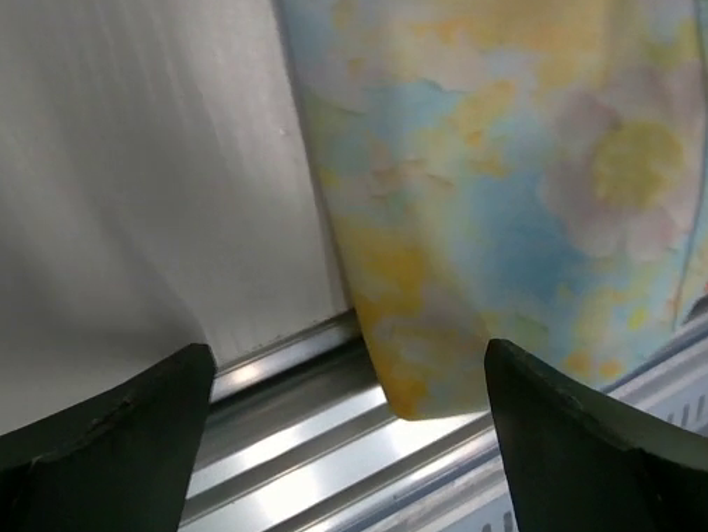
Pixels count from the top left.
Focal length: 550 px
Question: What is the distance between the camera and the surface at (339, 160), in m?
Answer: 0.146 m

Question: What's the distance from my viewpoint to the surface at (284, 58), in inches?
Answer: 5.3 in

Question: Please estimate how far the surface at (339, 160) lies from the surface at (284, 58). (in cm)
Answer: 2.8 cm

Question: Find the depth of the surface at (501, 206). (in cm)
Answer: 16.0 cm

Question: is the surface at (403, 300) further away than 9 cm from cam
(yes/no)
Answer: Yes

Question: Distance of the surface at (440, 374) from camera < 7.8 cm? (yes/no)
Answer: No

